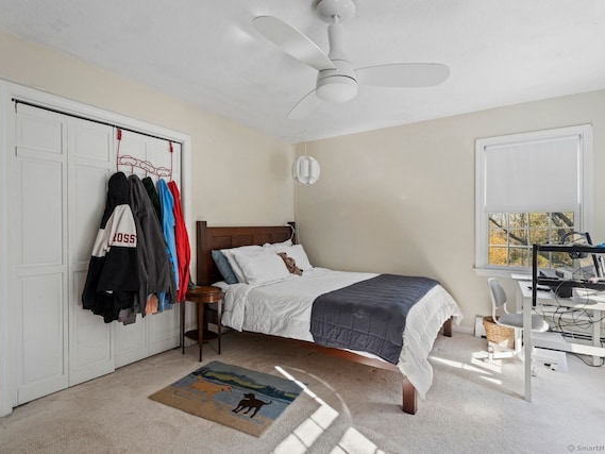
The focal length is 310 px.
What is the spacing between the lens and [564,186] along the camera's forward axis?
291cm

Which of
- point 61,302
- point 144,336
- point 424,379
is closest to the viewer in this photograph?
point 424,379

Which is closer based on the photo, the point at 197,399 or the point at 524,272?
the point at 197,399

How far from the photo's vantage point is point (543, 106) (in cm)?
297

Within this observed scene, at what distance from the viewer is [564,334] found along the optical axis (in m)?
2.85

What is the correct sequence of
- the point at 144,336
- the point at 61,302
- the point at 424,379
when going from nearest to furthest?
the point at 424,379 → the point at 61,302 → the point at 144,336

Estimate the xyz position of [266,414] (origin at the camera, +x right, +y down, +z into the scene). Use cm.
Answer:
(-23, 123, 201)

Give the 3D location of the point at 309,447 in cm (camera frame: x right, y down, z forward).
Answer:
(5, 123, 171)

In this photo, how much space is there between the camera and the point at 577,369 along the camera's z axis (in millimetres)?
2479

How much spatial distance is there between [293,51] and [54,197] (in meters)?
2.05

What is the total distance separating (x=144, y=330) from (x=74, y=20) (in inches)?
95.9

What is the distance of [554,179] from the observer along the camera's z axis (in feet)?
9.68

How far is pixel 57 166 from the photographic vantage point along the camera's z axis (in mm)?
2374

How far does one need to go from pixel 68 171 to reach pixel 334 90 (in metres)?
2.10

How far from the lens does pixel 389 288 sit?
282 cm

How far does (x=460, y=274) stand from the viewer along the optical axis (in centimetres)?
339

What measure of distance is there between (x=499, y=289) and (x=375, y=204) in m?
1.75

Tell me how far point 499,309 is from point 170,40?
154 inches

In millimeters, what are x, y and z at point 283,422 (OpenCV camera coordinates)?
(-115, 1232, 1931)

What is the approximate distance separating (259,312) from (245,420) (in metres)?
0.95

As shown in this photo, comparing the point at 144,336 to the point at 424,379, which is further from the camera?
the point at 144,336

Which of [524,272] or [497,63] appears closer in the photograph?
[497,63]

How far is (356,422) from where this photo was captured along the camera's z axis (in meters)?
1.90
